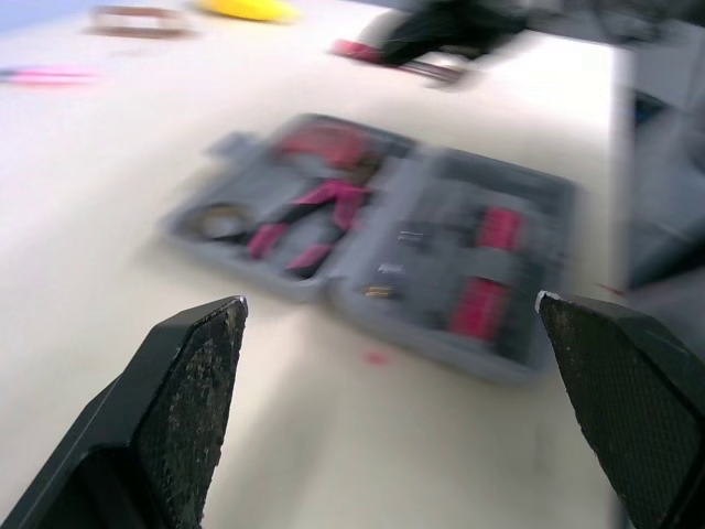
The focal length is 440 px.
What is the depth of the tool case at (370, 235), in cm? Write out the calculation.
Real size ~ 22.6 cm
Edges: (207, 189), (559, 288)
Size in the image = sqrt((559 - 207)**2 + (288 - 189)**2) = 366 px
Distance = focal length * real size / size in the image = 440 * 22.6 / 366 = 27.2 cm
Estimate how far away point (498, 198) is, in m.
0.313
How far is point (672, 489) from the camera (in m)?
0.062
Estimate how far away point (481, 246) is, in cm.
26.9
